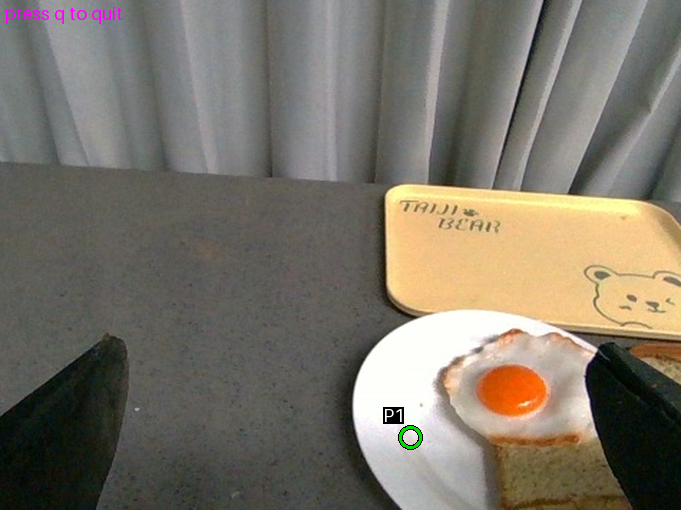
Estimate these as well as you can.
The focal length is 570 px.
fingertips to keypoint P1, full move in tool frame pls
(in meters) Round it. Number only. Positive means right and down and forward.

(0.06, 0.23, 0.18)

